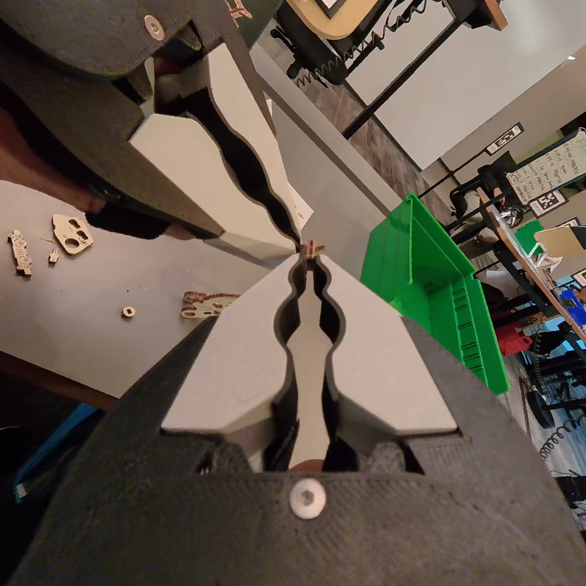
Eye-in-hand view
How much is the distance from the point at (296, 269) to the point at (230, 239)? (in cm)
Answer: 2.9cm.
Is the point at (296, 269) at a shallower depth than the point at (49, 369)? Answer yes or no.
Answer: Yes.
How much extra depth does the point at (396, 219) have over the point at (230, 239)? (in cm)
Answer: 37.7cm.
